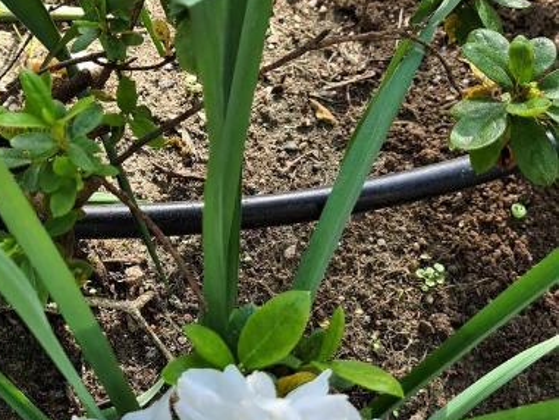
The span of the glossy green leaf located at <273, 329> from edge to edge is 0.8 in.
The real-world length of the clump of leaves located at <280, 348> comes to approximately 3.3 in.
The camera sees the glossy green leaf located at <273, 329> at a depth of 26.4 in.
